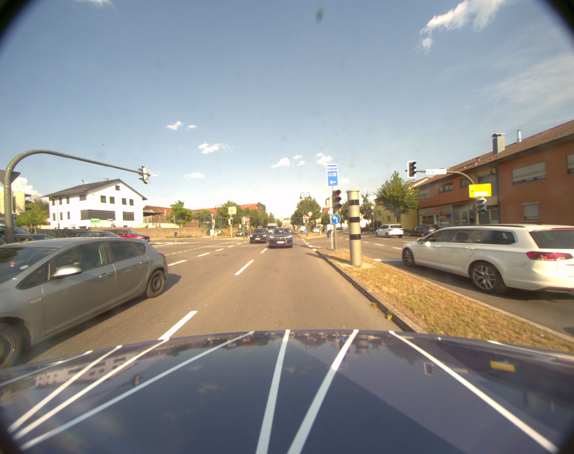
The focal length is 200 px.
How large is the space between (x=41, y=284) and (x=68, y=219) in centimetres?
5237

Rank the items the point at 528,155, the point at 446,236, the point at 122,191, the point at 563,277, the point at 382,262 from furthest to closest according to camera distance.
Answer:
1. the point at 122,191
2. the point at 528,155
3. the point at 382,262
4. the point at 446,236
5. the point at 563,277

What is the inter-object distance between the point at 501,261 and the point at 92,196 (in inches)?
2069

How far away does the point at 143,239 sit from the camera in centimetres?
2062

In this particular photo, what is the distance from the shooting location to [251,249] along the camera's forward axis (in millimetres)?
16692

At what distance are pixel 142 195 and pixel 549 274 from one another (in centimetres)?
5707

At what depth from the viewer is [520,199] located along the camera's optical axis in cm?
1695

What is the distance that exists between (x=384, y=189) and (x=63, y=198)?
189ft

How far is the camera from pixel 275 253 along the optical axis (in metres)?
13.5

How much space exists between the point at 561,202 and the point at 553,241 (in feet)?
59.8

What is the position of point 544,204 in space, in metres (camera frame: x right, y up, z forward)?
(19.48, 1.87, 15.31)

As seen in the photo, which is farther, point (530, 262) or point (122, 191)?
point (122, 191)

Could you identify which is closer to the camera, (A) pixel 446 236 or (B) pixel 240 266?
(A) pixel 446 236

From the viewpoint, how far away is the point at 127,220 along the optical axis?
140ft

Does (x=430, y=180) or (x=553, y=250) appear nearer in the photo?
(x=553, y=250)

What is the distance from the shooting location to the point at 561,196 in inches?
562

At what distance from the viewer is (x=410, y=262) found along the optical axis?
691 cm

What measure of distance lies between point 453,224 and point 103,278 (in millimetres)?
31110

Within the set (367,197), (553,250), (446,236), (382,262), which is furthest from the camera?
(367,197)

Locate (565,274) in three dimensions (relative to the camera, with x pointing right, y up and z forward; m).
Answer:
(4.55, -0.75, 3.30)

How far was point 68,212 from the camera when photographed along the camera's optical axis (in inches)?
1509

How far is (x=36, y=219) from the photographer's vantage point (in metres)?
25.2

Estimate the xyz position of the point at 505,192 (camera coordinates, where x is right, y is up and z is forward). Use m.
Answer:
(19.50, 3.31, 18.06)
